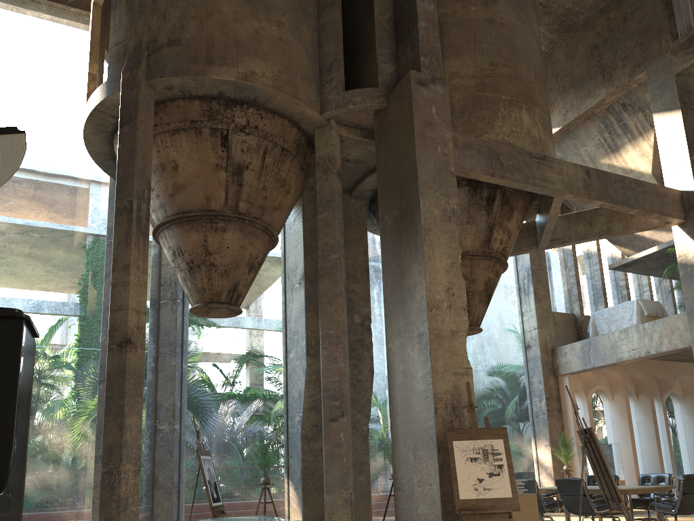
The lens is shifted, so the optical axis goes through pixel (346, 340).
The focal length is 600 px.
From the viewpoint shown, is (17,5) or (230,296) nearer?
(230,296)

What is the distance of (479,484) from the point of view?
6593mm

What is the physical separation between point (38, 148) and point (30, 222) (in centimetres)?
2114

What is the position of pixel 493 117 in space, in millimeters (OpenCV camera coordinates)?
(2509, -3817, 10186)

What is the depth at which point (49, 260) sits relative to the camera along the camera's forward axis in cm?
4498

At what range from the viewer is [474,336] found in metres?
58.6

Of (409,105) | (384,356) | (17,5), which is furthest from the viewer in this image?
(384,356)

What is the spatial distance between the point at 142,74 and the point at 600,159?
37.9 feet

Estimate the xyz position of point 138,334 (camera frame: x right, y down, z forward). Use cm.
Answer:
(-256, -8, 731)

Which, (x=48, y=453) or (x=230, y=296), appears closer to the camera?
(x=230, y=296)

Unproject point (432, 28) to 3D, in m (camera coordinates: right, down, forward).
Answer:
(1.22, -4.50, 8.56)

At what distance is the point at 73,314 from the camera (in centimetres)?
4200

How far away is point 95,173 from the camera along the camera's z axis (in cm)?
2484

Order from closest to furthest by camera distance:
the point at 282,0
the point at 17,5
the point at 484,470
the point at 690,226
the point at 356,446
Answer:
the point at 484,470 → the point at 282,0 → the point at 356,446 → the point at 690,226 → the point at 17,5

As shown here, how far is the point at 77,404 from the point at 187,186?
33.7 m

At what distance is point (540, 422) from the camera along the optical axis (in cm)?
1497

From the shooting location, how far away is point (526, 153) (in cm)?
1014

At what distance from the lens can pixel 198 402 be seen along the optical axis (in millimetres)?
40526

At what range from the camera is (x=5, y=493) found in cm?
71

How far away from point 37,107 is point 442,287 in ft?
75.5

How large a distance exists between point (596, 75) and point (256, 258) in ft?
32.8

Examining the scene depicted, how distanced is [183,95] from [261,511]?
3400cm
